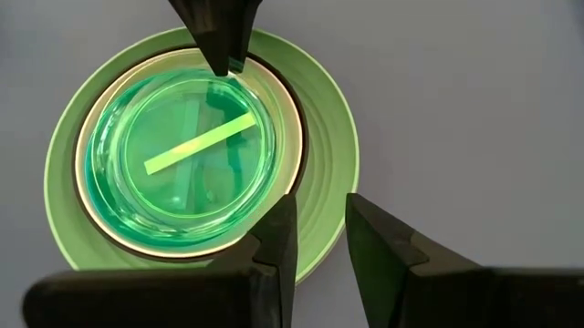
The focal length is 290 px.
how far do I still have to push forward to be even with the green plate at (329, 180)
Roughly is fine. 14 centimeters
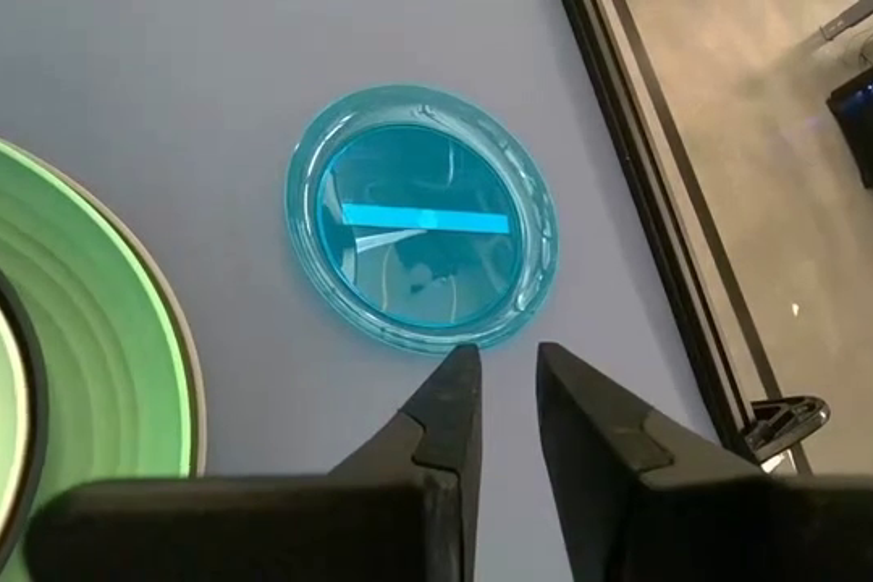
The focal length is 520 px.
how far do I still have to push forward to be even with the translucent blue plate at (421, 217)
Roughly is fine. 20 centimeters
